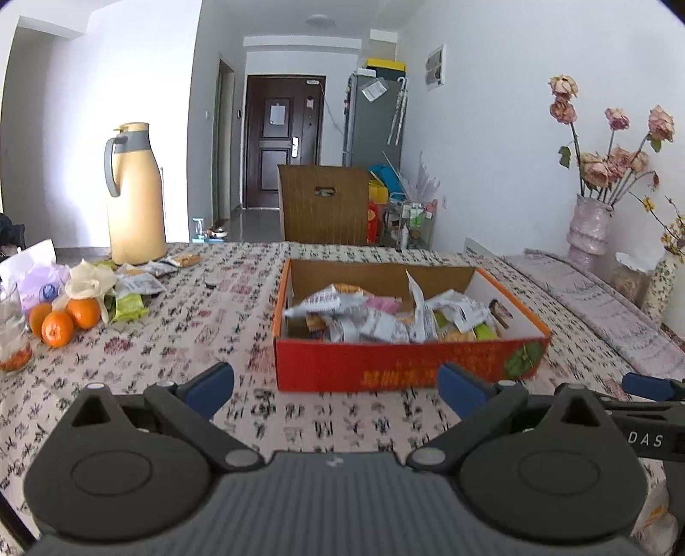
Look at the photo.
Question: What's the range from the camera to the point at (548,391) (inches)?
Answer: 12.9 inches

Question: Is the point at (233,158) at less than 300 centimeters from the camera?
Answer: No

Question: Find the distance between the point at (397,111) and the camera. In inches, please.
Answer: 110.6 inches

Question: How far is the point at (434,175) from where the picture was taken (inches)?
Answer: 85.4 inches

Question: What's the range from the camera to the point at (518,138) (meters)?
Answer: 1.151 meters

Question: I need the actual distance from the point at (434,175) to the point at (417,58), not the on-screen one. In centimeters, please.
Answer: 129.5 centimeters

